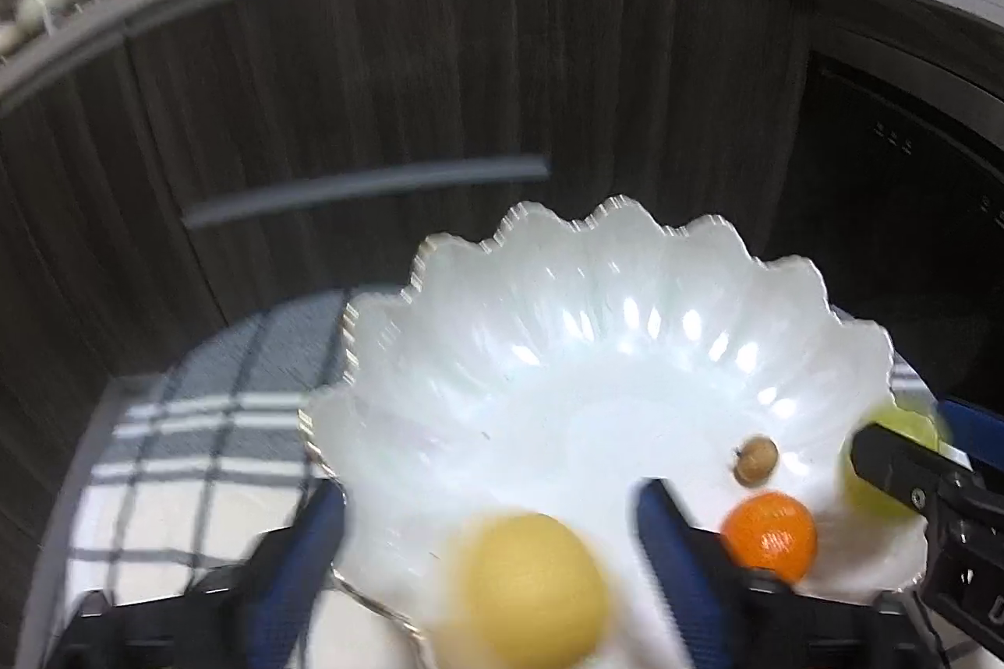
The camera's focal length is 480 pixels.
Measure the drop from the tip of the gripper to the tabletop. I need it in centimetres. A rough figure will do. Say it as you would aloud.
nine centimetres
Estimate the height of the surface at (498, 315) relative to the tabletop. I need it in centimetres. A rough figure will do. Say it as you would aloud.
four centimetres
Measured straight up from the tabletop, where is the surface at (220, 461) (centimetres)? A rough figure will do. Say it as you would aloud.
zero centimetres
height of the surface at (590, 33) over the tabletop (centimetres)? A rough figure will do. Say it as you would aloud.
fifteen centimetres
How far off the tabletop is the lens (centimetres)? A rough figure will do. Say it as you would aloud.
twenty-one centimetres
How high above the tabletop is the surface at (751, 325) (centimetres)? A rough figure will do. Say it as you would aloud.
four centimetres
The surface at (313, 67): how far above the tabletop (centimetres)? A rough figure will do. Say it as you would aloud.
thirteen centimetres
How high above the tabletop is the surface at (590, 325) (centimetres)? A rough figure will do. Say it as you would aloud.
two centimetres
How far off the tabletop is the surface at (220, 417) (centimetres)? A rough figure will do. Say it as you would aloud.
zero centimetres
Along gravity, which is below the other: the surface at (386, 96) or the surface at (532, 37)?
the surface at (386, 96)
